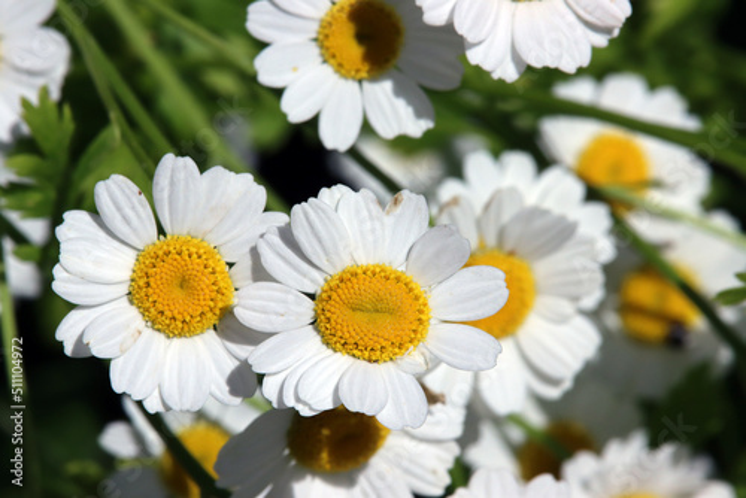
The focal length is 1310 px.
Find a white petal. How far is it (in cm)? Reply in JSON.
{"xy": [176, 194], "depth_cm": 10.3}
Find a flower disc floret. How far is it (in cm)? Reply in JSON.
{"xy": [372, 313], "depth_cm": 10.4}
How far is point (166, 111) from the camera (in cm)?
15.2
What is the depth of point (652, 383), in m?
0.156
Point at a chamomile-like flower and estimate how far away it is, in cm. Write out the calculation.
Position in the image: (367, 306)
Edges: (245, 324), (505, 288)
Span in pixels = √((505 − 245)² + (324 − 288)²) = 262 px
Real span ≈ 2.1 cm
Depth = focal length × real span ÷ span in pixels = 1310 × 2.1 ÷ 262 = 10.5 cm
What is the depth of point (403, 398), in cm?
10.1
